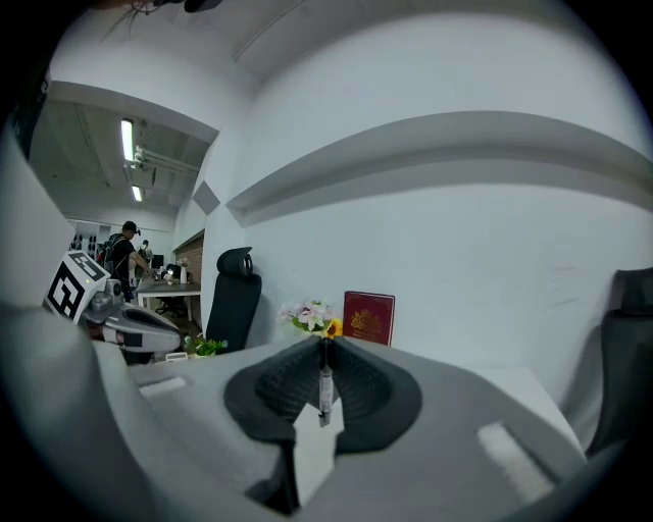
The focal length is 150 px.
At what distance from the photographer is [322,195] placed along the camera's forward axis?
0.660m

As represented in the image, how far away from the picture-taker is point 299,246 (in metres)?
0.717

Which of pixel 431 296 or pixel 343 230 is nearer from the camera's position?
pixel 431 296

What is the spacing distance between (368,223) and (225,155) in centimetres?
116.7

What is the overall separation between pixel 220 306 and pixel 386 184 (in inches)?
40.43

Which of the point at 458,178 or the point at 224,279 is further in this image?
the point at 224,279

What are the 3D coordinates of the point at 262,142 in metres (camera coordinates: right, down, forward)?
(-0.377, -0.681, 0.729)

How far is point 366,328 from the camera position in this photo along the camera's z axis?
42.7 centimetres

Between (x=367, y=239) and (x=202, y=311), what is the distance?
4.728ft

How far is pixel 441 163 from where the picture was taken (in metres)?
0.400

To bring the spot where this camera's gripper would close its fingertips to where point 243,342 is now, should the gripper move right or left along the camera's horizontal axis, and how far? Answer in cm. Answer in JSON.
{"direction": "left", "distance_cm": 38.2}

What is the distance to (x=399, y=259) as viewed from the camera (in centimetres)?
47.4

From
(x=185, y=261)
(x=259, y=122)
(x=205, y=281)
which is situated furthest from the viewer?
(x=185, y=261)

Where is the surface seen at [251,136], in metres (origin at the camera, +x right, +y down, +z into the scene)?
(-0.530, -0.859, 0.838)

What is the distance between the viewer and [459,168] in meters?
0.367

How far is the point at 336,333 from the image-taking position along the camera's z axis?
0.481 meters

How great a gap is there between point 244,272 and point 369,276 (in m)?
0.563

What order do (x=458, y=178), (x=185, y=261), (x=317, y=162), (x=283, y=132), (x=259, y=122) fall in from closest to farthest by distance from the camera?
1. (x=458, y=178)
2. (x=317, y=162)
3. (x=283, y=132)
4. (x=259, y=122)
5. (x=185, y=261)

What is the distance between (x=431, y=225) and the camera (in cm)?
42.3

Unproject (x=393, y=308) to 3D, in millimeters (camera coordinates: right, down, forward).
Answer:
(180, 135, 394)

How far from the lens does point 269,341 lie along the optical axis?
812 millimetres

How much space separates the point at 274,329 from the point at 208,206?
1.074 m

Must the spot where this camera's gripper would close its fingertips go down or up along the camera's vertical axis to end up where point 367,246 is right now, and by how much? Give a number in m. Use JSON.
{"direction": "up", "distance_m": 0.100}

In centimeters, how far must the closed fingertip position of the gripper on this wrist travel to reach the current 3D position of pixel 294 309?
43.1

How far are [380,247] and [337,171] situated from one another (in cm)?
38.7

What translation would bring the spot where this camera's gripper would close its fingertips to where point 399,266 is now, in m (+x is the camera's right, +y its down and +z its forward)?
(0.239, -0.030, 0.366)

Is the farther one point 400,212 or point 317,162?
point 317,162
